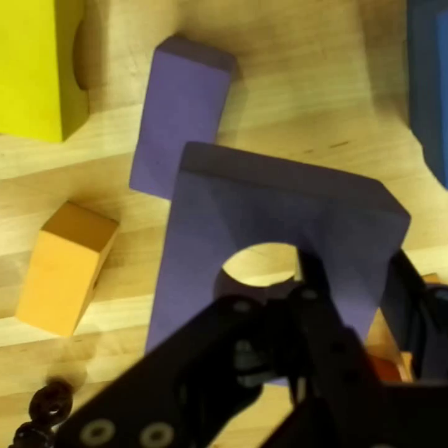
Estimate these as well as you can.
<question>If the plain purple block at (191, 67) is towed to the left on screen, is it being pulled toward the yellow block at (26, 28)?</question>
<answer>Yes</answer>
<question>Along the image's horizontal, which way should someone push the yellow block at (26, 28) to move it toward the plain purple block at (191, 67), left or right?</question>
<answer>Right</answer>
